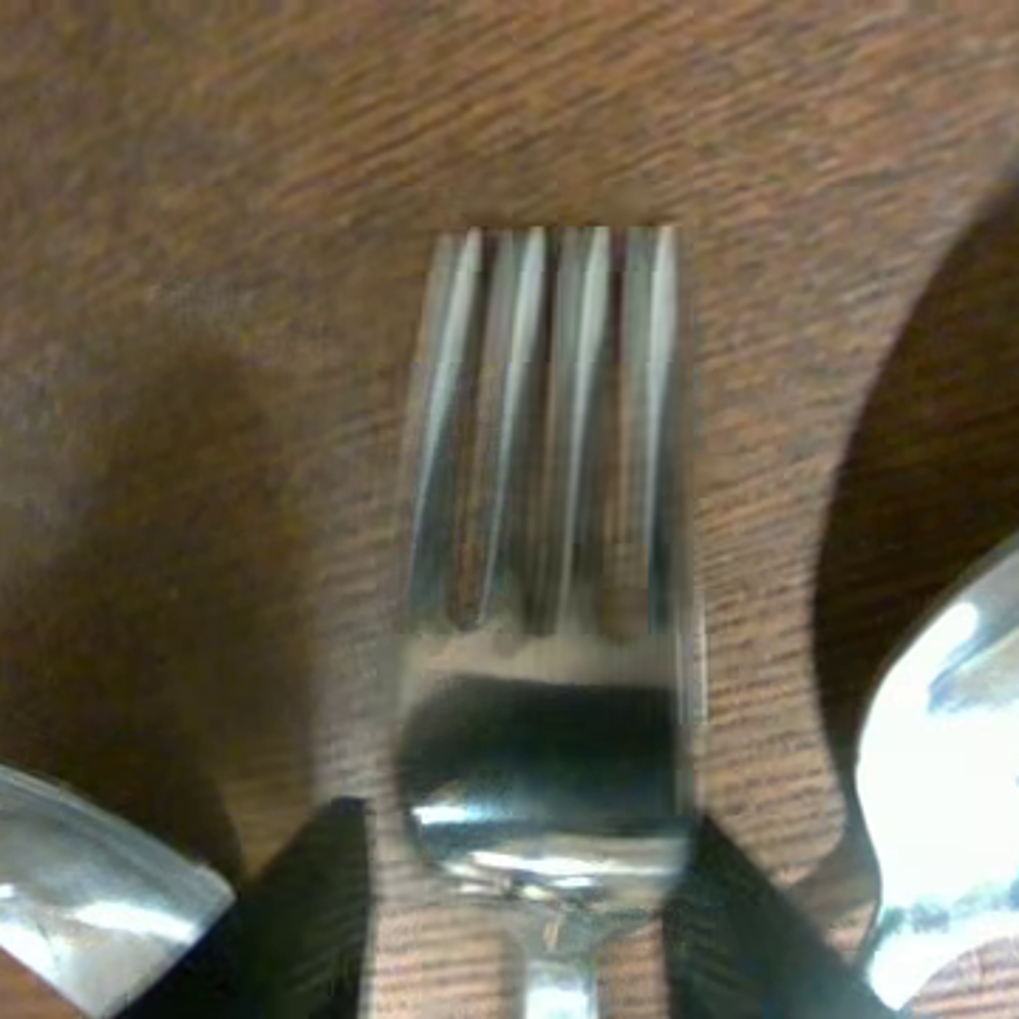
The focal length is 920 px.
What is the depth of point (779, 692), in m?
0.090
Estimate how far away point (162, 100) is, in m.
0.084
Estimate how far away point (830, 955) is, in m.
0.063
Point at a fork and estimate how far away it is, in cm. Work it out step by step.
Location: (547, 720)
Endpoints: (400, 622), (697, 622)
Apparent size = 697 - 400 = 297 px
True size: about 2.8 cm
Depth = focal length * true size / apparent size = 920 * 2.8 / 297 = 8.7 cm
